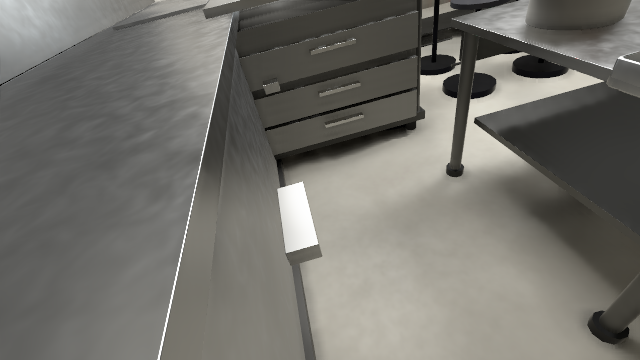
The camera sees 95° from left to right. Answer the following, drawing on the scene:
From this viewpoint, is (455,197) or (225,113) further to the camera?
(455,197)

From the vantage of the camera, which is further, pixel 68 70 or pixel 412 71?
pixel 412 71

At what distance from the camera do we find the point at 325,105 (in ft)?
5.70

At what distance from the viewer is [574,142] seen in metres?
1.12

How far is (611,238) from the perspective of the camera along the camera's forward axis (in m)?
1.17

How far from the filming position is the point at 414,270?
1.23 meters

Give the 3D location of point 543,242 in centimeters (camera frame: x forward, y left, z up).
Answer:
(121.5, -92.4, -25.8)

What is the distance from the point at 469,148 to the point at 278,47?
1.24m

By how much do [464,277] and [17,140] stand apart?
1.39 m

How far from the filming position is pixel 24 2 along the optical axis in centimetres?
131.1

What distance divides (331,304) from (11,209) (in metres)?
1.03

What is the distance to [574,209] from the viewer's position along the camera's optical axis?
4.281ft

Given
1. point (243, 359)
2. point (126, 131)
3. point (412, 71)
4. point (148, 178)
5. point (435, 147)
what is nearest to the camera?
point (148, 178)

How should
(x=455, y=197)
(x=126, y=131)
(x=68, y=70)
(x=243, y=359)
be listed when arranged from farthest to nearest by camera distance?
(x=455, y=197) → (x=68, y=70) → (x=126, y=131) → (x=243, y=359)

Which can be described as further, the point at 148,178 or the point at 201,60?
the point at 201,60

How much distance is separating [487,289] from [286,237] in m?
0.87

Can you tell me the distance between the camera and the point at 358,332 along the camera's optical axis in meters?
1.08

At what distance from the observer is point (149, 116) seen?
0.55m

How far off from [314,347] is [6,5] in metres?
1.85

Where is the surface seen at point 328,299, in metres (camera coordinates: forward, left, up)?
(1.205, -0.035, -0.490)

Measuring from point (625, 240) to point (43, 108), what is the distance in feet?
6.50

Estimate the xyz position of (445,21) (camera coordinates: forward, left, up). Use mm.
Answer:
(3245, -1387, 1752)

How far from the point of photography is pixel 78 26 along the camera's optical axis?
1641 millimetres
